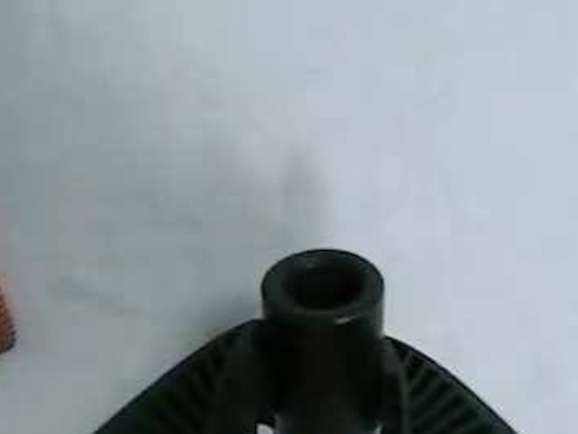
the upright black sleeve at (325, 346) z-depth - 114 mm
the point at (565, 433) depth from viewpoint - 140 mm
Euclidean the upright black sleeve at (325, 346)–the point at (577, 299) - 56 mm
camera range to the point at (240, 31) - 142 mm
